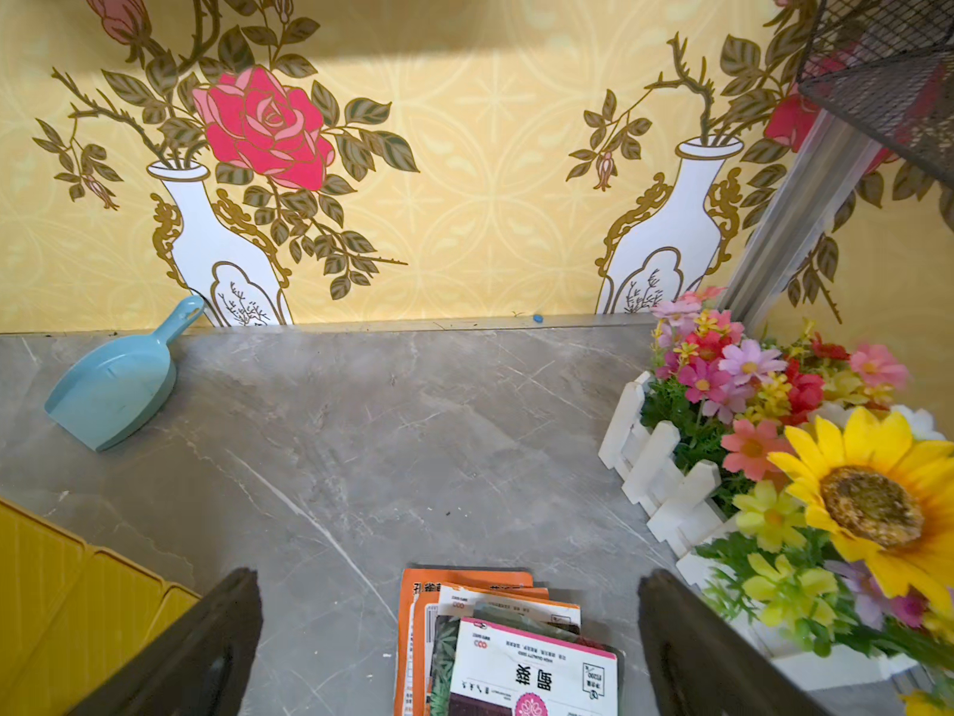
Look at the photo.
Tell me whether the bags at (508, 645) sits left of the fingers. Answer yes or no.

no

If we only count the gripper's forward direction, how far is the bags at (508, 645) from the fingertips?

117mm

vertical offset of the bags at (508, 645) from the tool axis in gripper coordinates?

down by 222mm

